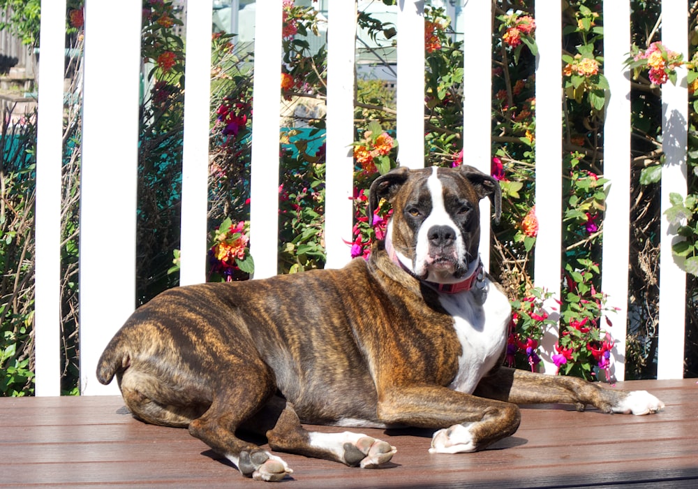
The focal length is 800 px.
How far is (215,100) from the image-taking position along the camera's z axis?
455cm

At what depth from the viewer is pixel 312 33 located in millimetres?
4918

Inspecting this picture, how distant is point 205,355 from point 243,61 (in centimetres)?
219

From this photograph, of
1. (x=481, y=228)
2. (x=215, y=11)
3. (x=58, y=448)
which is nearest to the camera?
(x=58, y=448)

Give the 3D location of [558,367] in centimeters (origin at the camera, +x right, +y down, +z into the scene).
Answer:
(107, 63, 411)

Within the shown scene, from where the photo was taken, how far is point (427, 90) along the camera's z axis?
4551mm

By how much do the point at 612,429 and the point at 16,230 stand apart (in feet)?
10.7

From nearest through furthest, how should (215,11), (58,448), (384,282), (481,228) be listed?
(58,448) < (384,282) < (481,228) < (215,11)

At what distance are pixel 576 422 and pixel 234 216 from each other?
2206 millimetres

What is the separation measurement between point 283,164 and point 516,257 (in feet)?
4.48

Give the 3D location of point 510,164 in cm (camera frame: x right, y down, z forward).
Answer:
(88, -43, 438)

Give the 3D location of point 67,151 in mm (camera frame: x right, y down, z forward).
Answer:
(-1550, -509, 4430)

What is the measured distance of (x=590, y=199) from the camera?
428cm

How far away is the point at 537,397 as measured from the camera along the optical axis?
136 inches

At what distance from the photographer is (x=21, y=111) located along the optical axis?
4574 mm

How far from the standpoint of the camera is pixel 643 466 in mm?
2551

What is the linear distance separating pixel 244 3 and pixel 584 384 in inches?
144

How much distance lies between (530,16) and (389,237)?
1.80 meters

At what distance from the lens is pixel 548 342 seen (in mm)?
4125

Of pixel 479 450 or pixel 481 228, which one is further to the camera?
pixel 481 228

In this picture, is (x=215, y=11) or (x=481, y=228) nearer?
(x=481, y=228)

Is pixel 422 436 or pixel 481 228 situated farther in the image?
pixel 481 228

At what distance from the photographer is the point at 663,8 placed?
13.6ft
